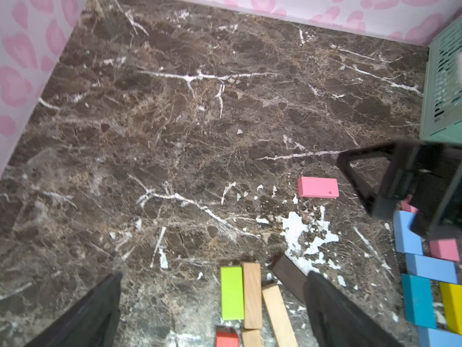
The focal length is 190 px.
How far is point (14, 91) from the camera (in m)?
0.35
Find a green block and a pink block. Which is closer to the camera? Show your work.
Green block: pixel (231, 273), depth ≈ 27.3 cm
Pink block: pixel (314, 187), depth ≈ 31.6 cm
Compare the depths: 27.3 < 31.6
Closer: green block
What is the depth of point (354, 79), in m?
0.41
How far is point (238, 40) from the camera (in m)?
0.42
